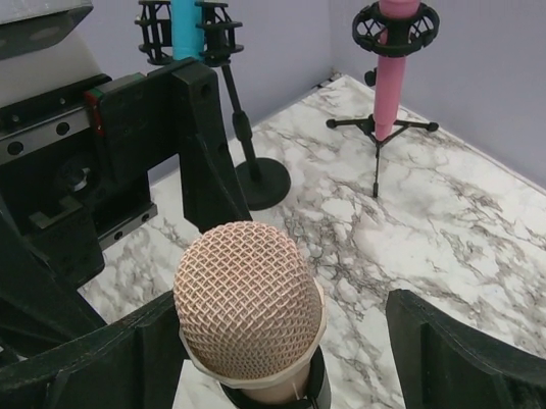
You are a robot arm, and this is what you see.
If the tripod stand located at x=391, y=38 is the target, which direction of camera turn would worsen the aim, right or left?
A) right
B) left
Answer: B
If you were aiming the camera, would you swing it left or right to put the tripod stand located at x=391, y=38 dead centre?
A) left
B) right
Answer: B
